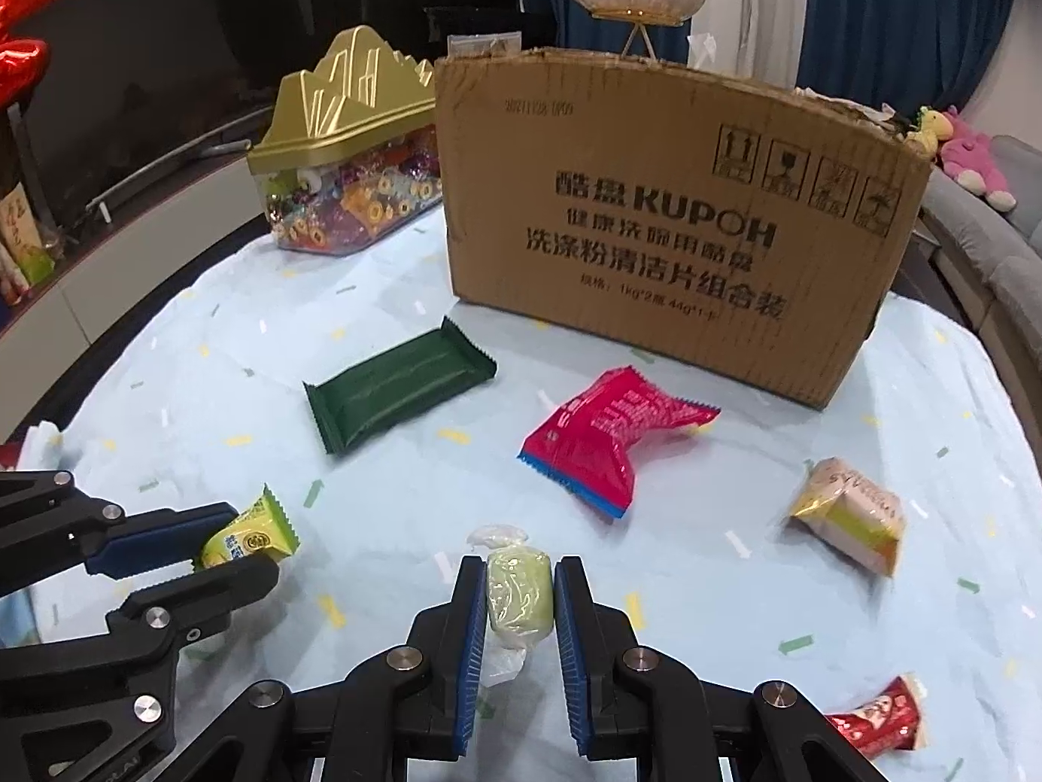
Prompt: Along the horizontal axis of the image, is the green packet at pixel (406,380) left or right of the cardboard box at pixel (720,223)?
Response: Left

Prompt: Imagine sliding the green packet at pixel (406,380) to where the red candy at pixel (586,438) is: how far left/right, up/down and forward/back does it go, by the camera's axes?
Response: 0.081 m to the right, 0.029 m down and 0.039 m back

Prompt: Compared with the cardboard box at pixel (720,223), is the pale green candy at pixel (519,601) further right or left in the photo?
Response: Left

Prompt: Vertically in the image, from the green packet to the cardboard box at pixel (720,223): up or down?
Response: Up

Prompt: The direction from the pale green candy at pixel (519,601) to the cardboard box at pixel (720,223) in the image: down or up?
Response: Up

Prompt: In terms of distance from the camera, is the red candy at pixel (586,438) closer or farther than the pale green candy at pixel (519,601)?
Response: Farther

